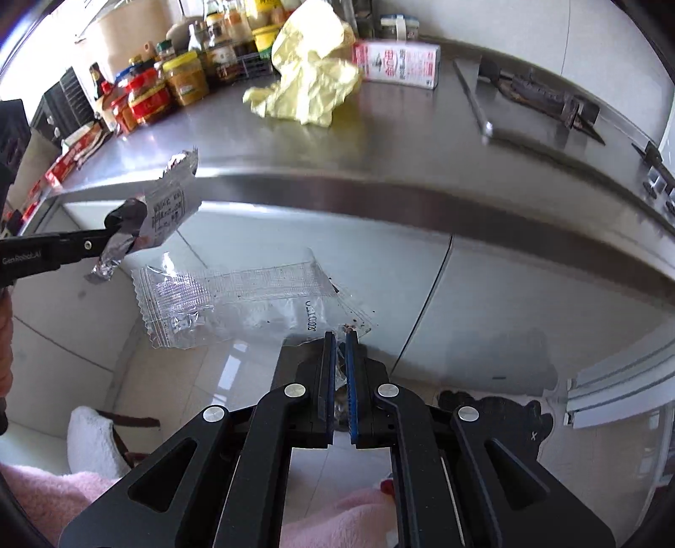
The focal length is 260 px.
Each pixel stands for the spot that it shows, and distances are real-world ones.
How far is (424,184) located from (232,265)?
0.34 m

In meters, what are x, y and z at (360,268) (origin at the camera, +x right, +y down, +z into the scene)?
(0.026, -0.009, 0.290)

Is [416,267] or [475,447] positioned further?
[416,267]

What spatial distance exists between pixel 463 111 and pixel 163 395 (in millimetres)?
1299

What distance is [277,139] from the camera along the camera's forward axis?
0.20m

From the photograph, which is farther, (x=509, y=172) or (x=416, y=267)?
(x=416, y=267)

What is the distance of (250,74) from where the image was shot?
365 millimetres

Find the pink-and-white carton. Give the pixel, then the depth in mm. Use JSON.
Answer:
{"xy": [397, 63], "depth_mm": 242}

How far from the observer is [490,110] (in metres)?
0.20

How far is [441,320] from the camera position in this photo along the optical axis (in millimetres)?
348

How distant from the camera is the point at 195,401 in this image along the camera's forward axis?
2.780 ft

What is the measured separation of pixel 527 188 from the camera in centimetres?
14.3

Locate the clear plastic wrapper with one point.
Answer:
(236, 304)

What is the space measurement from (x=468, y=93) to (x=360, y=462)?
0.97m

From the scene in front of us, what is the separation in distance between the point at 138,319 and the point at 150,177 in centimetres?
112.4

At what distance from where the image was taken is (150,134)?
0.30 meters

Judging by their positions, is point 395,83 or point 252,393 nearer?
point 395,83

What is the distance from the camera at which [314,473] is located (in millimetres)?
686

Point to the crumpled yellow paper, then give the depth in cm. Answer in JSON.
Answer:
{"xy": [308, 84], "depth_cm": 18.0}

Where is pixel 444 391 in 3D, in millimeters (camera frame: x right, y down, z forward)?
(371, 397, 784)
